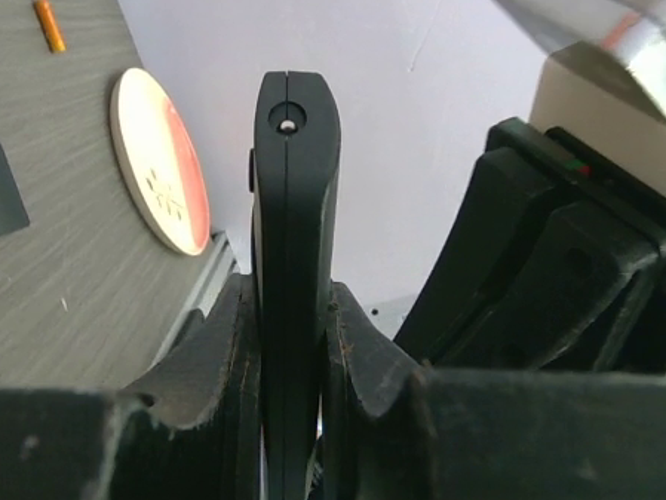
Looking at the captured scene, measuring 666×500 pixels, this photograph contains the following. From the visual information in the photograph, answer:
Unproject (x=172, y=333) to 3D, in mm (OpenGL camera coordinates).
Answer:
(-151, -78, -546)

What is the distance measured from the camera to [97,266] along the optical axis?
1.448 ft

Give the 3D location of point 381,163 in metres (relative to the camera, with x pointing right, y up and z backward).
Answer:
(0.064, 0.114, -0.768)

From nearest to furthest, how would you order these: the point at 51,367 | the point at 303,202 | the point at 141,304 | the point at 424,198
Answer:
the point at 303,202 → the point at 51,367 → the point at 141,304 → the point at 424,198

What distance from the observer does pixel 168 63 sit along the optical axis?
701 mm

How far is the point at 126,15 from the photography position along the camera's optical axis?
2.217 ft

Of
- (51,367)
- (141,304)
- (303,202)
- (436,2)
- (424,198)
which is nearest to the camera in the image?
(303,202)

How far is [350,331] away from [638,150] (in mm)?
93

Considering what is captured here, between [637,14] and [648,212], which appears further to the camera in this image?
[648,212]

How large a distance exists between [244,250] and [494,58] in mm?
416

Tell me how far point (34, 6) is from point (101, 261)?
21.4cm

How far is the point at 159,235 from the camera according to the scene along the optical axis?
1.850 feet

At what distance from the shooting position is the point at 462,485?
34mm

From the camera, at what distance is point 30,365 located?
0.34m

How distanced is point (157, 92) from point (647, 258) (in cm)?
60.7

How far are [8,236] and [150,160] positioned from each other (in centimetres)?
25.4

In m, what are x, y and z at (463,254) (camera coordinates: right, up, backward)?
(0.038, -0.001, -0.171)

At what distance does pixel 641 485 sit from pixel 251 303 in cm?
9.3

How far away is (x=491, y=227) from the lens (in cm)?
16.2

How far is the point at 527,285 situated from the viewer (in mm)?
155

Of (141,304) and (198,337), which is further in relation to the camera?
(141,304)

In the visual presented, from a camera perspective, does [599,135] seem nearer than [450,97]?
Yes

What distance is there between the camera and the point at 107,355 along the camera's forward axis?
423 mm
